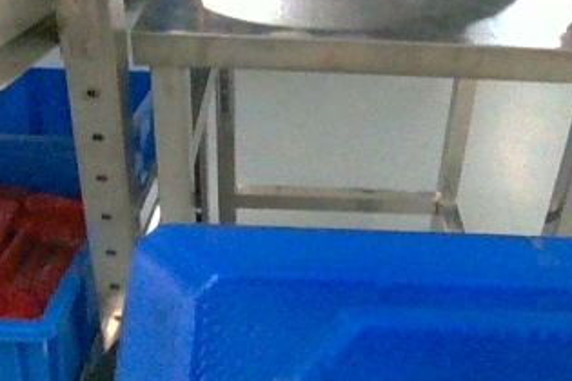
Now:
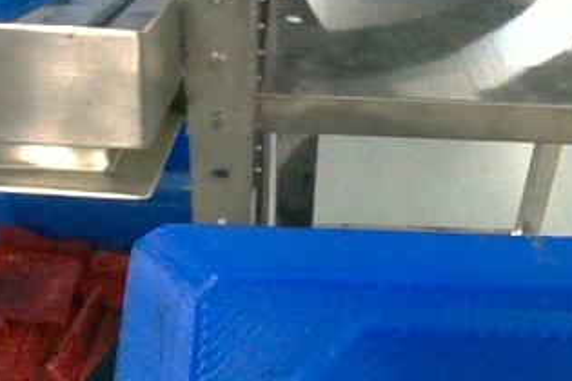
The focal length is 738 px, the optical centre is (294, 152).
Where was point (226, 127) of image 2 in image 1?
[93, 53]
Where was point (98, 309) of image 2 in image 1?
[29, 241]
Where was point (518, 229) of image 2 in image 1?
[440, 189]
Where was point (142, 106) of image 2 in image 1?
out of view
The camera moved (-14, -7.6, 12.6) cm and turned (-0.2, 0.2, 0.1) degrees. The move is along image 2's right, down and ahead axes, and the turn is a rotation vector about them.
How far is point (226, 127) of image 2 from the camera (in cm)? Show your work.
Match in image 1: (93, 53)
Lens distortion: small
Corrected for the turn = (93, 53) rotated by (0.2, -0.2, -0.1) degrees = (90, 51)
Disparity in x = 90 - 226 = -136 px
Pixels from centre = 90 - 294 = -204 px
Depth = (focal length · move right - pixels from centre · move ahead) / disparity = (738 · (-14) - (-204) · 12.6) / (-136) = (-10332 - (-2570.4)) / (-136) = -7761.6 / (-136) = 57.1 cm
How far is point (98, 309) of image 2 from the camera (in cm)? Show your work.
Match in image 1: (29, 241)
Lens distortion: small
Corrected for the turn = (29, 241) rotated by (0.2, -0.2, -0.1) degrees = (26, 239)
Disparity in x = 26 - 98 = -72 px
Pixels from centre = 26 - 294 = -268 px
Depth = (focal length · move right - pixels from centre · move ahead) / disparity = (738 · (-14) - (-268) · 12.6) / (-72) = (-10332 - (-3376.8)) / (-72) = -6955.2 / (-72) = 96.6 cm
